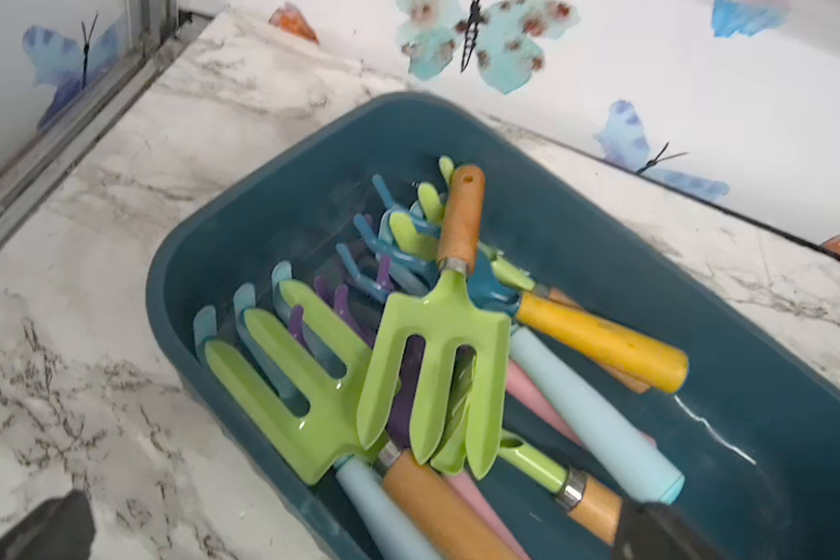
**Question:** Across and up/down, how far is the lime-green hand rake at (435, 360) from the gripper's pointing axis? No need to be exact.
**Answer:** Right by 5 centimeters, down by 12 centimeters

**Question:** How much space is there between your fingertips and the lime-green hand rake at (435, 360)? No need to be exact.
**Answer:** Roughly 21 centimeters

